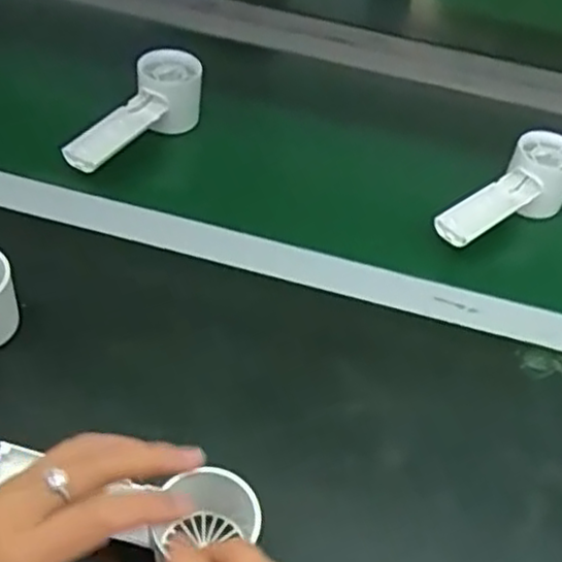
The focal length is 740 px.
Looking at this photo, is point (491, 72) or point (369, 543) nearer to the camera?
point (369, 543)

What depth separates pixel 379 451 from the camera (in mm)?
479

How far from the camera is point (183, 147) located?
2.294 feet

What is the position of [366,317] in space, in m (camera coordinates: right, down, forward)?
(0.063, 0.027, 0.546)

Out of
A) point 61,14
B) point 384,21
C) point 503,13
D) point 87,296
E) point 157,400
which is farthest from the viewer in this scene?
point 503,13

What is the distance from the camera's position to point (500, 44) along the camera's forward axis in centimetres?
110.9

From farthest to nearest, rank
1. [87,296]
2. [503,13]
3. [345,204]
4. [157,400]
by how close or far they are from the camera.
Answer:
1. [503,13]
2. [345,204]
3. [87,296]
4. [157,400]

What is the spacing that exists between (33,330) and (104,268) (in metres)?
0.075

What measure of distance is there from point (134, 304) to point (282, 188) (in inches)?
9.12

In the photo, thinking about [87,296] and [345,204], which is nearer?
[87,296]

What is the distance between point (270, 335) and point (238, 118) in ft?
0.820

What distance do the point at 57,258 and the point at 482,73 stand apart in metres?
0.572

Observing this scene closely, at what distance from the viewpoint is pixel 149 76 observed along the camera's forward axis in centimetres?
65.1

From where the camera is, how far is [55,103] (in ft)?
2.603

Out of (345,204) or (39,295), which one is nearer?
(39,295)

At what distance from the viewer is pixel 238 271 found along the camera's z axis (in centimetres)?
57.6

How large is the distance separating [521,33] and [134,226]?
30.14 inches

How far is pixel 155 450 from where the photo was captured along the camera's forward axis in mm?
322

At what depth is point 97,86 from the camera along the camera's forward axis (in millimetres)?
780

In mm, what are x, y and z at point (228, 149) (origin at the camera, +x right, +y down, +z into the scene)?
(-49, -123, 694)

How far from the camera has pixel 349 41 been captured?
868mm

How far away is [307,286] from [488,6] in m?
0.719

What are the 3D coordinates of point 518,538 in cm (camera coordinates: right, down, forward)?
(14.5, 15.7, 45.1)
